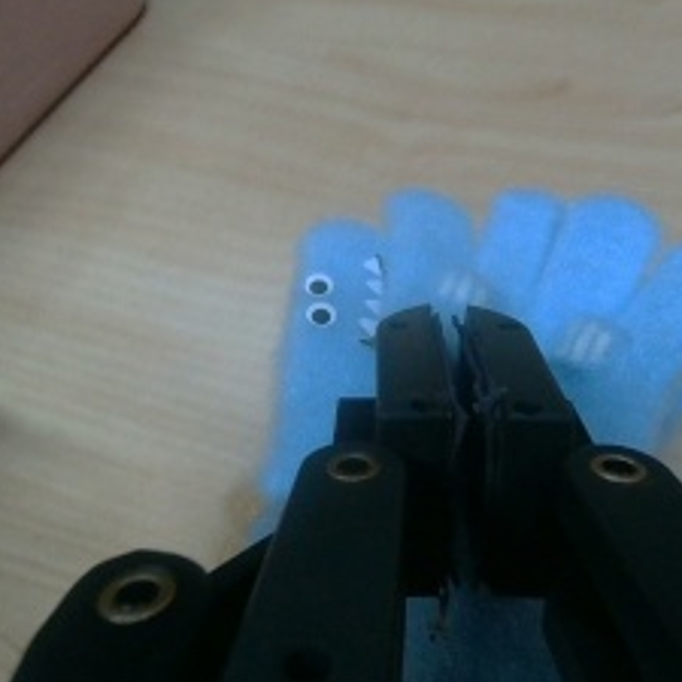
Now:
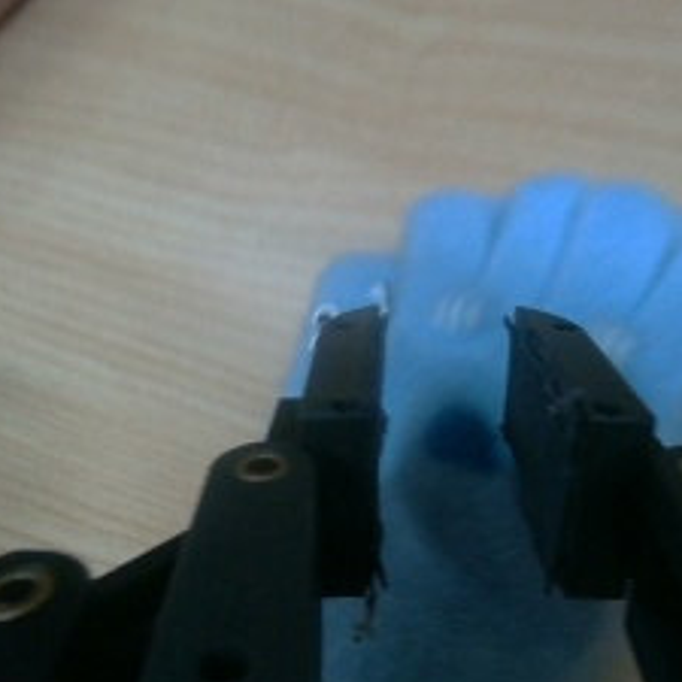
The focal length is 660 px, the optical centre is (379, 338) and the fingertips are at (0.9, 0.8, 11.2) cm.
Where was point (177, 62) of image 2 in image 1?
[195, 160]
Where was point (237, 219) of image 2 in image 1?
[256, 297]
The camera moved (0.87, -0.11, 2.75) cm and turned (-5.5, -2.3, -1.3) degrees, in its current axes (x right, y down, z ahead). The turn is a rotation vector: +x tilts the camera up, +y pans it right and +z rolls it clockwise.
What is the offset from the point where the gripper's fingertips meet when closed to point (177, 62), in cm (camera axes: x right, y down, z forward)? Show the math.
Same point in image 1: (195, 160)
Lens distortion: small
Without the rotation = (195, 160) rotated by (5.5, 2.3, 1.3) degrees = (223, 88)
Parallax in x = 223 − 177 = 46 px
Pixels from centre = 223 − 379 = -156 px
Depth = (focal length × move right − pixels from centre × move ahead) ÷ parallax = (660 × 0.87 − (-156) × 2.75) ÷ 46 = (574.2 − (-429)) ÷ 46 = 1003.2 ÷ 46 = 21.8 cm
Right of the camera = (x − centre x) × depth ÷ focal length = (177 − 379) × 21.8 ÷ 660 = -6.7 cm
Down from the camera = (y − centre y) × depth ÷ focal length = (62 − 338) × 21.8 ÷ 660 = -9.1 cm
Offset = (right, down, depth) − fingertips = (-6.7, -9.1, 21.8) − (0.9, 0.8, 11.2) = (-7.6, -9.9, 10.6) cm
If I closed now, would that point be between the fingertips? no
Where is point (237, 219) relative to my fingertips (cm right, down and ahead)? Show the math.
Same point in image 1: (256, 297)
Lens distortion: small
Without the rotation = (256, 297) rotated by (5.5, 2.3, 1.3) degrees = (284, 231)
Parallax in x = 284 − 237 = 47 px
Pixels from centre = 284 − 379 = -95 px
Depth = (focal length × move right − pixels from centre × move ahead) ÷ parallax = (660 × 0.87 − (-95) × 2.75) ÷ 47 = (574.2 − (-261.25)) ÷ 47 = 835.45 ÷ 47 = 17.8 cm
Right of the camera = (x − centre x) × depth ÷ focal length = (237 − 379) × 17.8 ÷ 660 = -3.8 cm
Down from the camera = (y − centre y) × depth ÷ focal length = (219 − 338) × 17.8 ÷ 660 = -3.2 cm
Offset = (right, down, depth) − fingertips = (-3.8, -3.2, 17.8) − (0.9, 0.8, 11.2) = (-4.7, -4.0, 6.6) cm
If I closed now, would that point be between the fingertips? no
